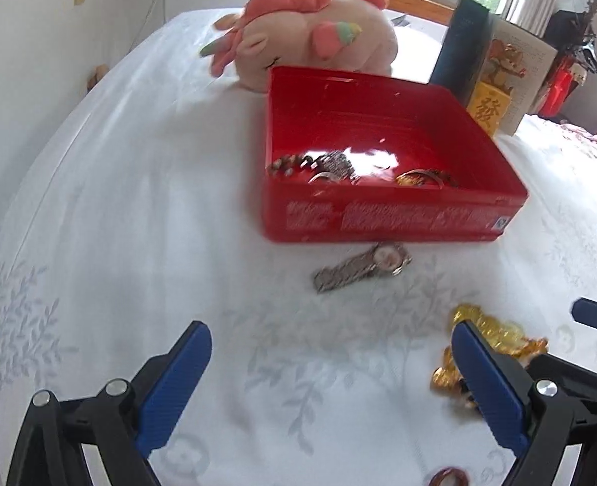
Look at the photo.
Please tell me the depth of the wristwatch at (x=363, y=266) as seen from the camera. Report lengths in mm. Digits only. 236
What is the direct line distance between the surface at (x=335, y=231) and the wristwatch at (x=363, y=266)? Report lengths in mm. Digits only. 37
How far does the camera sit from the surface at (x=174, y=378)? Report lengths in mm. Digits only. 85
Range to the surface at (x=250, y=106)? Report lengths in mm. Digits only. 393
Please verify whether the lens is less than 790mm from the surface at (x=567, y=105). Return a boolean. false
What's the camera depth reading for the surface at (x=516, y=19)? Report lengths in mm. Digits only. 1237
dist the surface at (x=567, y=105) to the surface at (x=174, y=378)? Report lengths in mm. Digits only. 3072
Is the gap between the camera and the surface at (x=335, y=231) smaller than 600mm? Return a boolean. true
